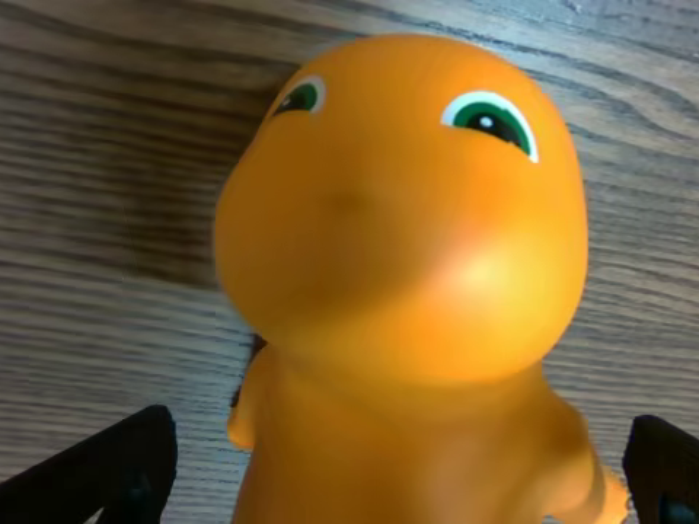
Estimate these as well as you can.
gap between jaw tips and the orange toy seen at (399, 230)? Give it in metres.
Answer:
My estimate: 0.053 m.
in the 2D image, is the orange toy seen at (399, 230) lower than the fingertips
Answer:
No.
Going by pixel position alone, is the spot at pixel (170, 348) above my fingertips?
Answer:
Yes.
